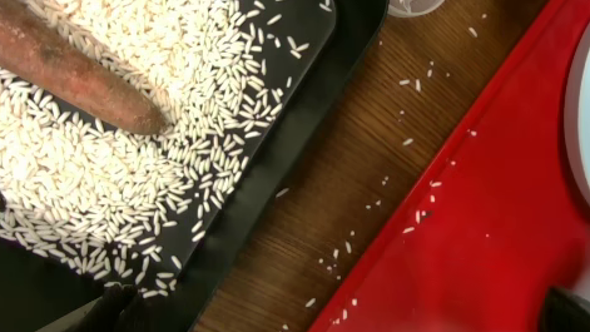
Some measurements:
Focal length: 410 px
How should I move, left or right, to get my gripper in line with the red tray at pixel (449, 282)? right
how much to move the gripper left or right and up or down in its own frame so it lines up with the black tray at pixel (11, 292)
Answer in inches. 5.0 left / 1.5 down
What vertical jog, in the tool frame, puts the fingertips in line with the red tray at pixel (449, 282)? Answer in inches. 3.4 down
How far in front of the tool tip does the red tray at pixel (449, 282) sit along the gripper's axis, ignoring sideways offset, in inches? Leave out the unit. 4.1
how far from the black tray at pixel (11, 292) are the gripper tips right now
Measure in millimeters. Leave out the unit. 139
